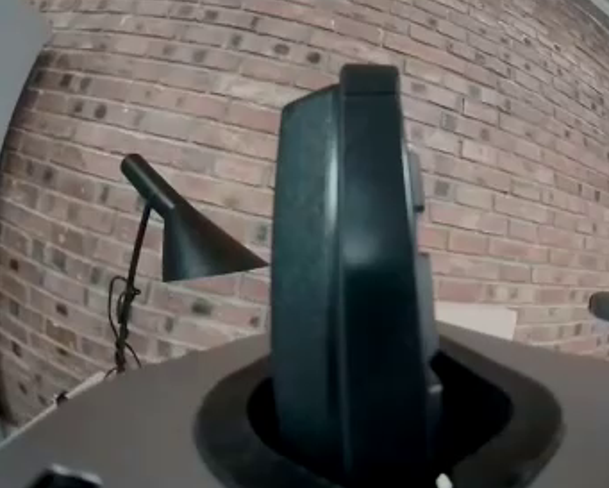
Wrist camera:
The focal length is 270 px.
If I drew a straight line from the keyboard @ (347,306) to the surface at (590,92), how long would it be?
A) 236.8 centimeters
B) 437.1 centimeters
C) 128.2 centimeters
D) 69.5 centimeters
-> C
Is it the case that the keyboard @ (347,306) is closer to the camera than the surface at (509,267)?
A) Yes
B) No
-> A
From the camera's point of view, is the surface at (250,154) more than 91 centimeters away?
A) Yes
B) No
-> B
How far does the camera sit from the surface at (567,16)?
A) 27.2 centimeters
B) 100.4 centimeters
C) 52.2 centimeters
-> C
